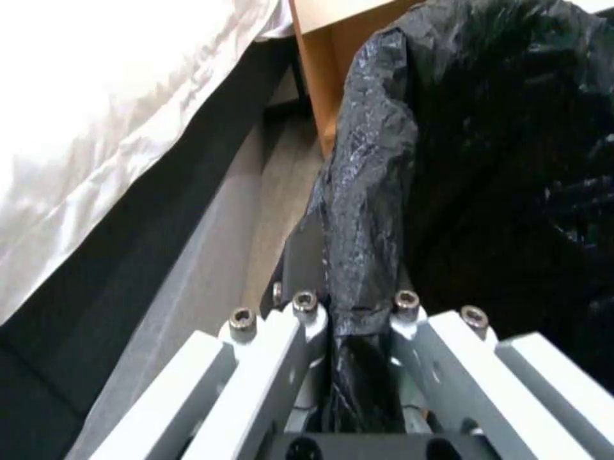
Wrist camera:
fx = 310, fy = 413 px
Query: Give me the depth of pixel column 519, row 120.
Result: Roughly 6.6 in.
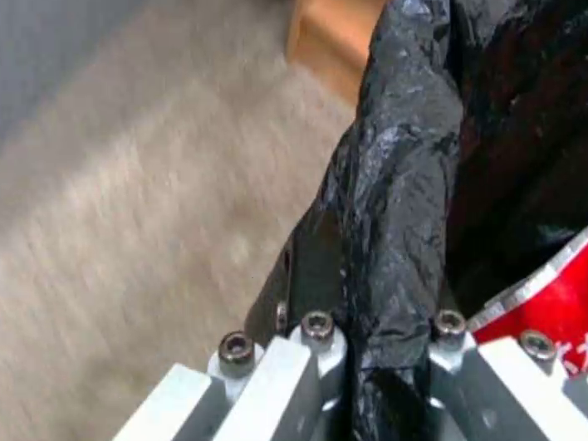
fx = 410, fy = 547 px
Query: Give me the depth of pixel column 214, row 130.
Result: Roughly 19.5 in.
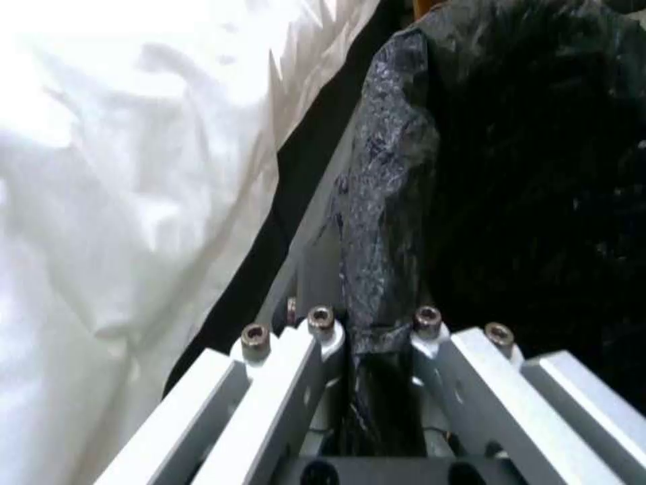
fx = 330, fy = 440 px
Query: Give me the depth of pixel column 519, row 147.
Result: Roughly 6.5 in.
